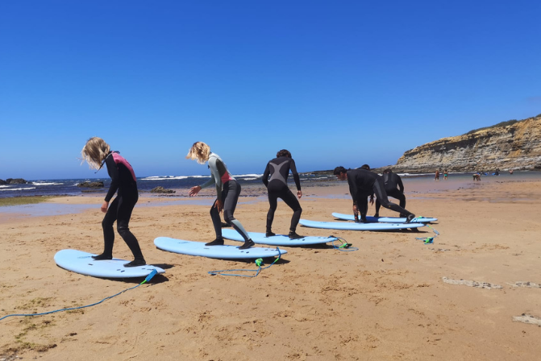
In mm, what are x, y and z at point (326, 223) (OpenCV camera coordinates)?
(1507, 1160, 9138)

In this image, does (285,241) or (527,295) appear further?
(285,241)

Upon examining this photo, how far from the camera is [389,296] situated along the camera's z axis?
3.87m

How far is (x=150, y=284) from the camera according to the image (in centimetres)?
443

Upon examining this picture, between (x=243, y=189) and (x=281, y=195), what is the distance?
26.5 m

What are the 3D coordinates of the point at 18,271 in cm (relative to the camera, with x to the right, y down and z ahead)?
(-380, 137, 507)

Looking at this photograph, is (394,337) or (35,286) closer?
(394,337)

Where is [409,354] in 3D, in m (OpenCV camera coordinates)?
(1.09, 1.37, 2.68)

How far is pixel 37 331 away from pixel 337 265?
3841 mm

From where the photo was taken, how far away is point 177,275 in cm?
482

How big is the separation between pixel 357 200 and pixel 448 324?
232 inches

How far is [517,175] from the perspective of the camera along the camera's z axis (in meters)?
38.5

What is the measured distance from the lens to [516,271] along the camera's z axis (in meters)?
4.62

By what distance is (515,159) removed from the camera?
5340 centimetres

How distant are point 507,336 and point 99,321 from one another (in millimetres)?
3720

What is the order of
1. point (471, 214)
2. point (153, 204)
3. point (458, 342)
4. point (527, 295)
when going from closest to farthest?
point (458, 342) < point (527, 295) < point (471, 214) < point (153, 204)

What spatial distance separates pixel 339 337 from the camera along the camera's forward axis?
2.98 meters

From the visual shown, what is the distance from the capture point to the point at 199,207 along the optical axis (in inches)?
629

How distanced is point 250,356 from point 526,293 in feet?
10.5

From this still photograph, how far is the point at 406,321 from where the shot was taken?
324 cm

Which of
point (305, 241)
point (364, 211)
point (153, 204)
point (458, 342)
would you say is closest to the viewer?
point (458, 342)

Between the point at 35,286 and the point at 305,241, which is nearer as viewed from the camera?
the point at 35,286

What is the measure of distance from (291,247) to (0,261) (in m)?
5.04
